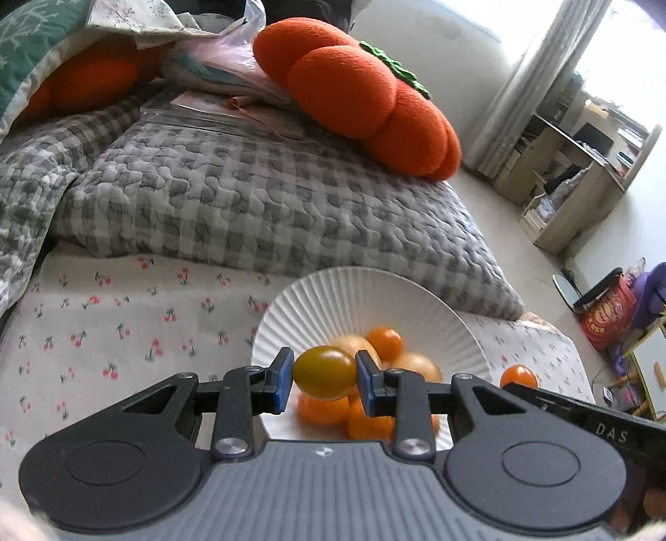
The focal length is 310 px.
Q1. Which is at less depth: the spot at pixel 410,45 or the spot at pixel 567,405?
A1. The spot at pixel 567,405.

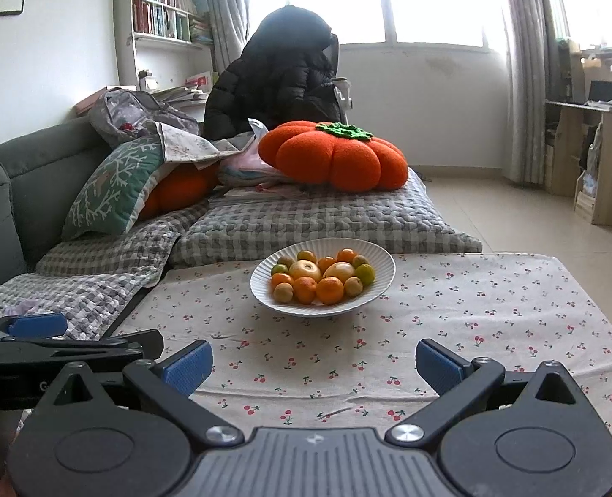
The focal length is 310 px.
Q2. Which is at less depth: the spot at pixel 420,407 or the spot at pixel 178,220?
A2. The spot at pixel 420,407.

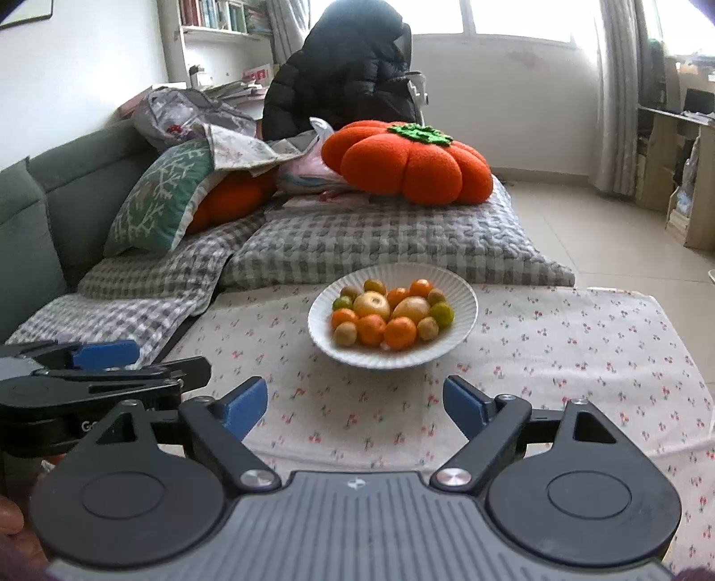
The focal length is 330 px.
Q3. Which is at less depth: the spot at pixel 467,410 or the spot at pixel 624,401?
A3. The spot at pixel 467,410.

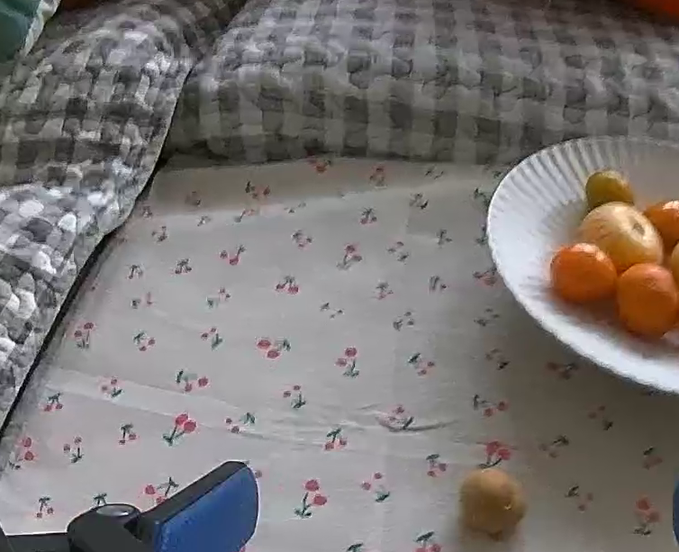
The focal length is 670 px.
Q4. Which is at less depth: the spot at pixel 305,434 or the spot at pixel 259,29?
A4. The spot at pixel 305,434.

